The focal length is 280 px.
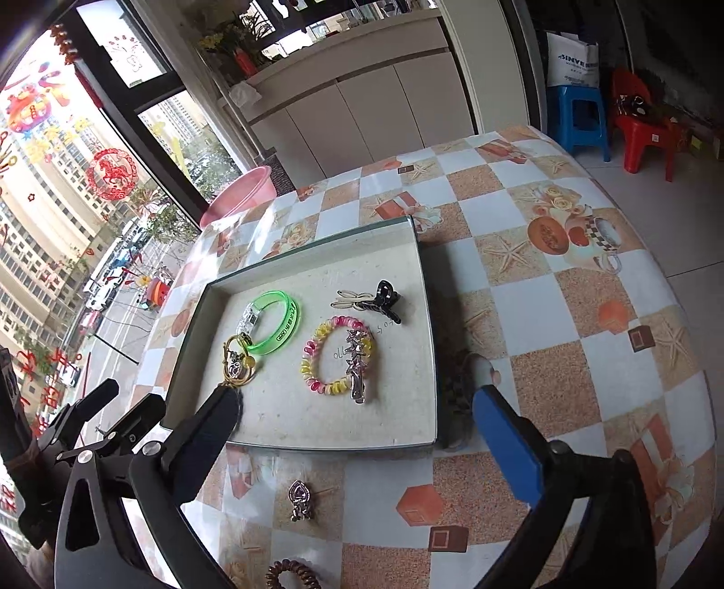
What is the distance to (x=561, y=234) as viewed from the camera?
21.1 centimetres

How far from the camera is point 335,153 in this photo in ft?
4.438

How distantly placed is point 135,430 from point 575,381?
29.5cm

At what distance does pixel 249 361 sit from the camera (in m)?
0.265

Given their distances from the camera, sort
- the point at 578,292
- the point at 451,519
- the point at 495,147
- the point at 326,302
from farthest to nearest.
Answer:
1. the point at 495,147
2. the point at 326,302
3. the point at 578,292
4. the point at 451,519

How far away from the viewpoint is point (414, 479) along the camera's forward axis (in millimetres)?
162

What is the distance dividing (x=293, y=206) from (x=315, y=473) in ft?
1.362

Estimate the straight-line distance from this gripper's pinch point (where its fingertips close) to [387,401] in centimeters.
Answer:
8.3

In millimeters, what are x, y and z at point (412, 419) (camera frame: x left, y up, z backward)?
(-42, -79, -186)

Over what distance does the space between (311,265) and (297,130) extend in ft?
4.233

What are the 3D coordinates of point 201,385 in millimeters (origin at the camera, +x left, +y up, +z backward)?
(189, -94, -297)

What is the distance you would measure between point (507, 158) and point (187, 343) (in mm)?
498

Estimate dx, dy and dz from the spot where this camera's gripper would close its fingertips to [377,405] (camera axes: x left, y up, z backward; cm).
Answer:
(-1.6, -3.6, -7.4)

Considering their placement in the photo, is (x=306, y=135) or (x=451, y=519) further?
(x=306, y=135)

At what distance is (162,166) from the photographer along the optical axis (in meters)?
0.888

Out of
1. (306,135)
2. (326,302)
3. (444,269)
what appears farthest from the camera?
(306,135)

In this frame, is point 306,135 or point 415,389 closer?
point 415,389

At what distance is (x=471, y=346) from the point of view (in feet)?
0.658

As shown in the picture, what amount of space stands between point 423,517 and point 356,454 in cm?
7.0

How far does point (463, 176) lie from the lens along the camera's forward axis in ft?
1.048

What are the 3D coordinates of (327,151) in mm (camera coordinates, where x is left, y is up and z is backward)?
(146, 860, -1340)

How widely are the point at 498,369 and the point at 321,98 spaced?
1423 mm

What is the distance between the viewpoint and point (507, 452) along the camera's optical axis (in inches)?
2.92

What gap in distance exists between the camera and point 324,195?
1.407 ft

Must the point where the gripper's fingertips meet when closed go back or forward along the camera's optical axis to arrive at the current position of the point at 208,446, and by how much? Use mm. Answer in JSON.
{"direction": "back", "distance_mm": 49}

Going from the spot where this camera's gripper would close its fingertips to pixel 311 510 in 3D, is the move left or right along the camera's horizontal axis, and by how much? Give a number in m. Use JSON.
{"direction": "left", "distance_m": 0.035}

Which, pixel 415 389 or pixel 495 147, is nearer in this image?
pixel 415 389
